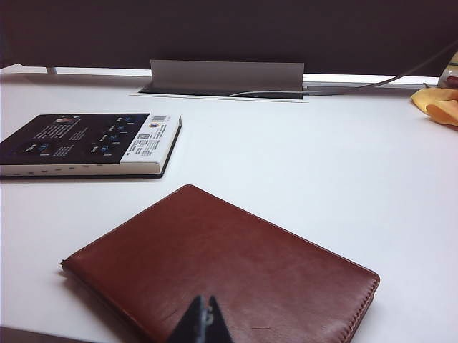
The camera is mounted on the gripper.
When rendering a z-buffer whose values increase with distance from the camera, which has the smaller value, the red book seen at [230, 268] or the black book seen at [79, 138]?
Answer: the red book
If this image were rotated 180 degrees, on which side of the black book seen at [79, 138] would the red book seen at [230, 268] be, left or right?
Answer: left
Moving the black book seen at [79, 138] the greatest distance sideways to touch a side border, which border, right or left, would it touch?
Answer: right
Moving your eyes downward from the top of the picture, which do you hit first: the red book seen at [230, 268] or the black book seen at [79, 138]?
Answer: the black book
